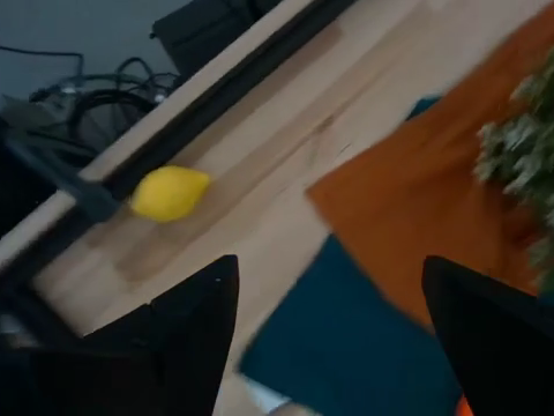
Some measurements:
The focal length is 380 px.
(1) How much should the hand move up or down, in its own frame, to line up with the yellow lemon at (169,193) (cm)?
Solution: 3.0 cm down.
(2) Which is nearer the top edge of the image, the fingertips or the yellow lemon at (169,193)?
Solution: The yellow lemon at (169,193).
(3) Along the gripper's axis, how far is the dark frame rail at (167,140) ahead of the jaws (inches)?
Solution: 8.5 in.
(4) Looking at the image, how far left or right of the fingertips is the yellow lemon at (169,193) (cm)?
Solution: 11.2 cm left.
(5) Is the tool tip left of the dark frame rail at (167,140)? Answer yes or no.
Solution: No.
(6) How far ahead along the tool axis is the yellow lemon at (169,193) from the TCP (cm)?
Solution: 18.1 cm.
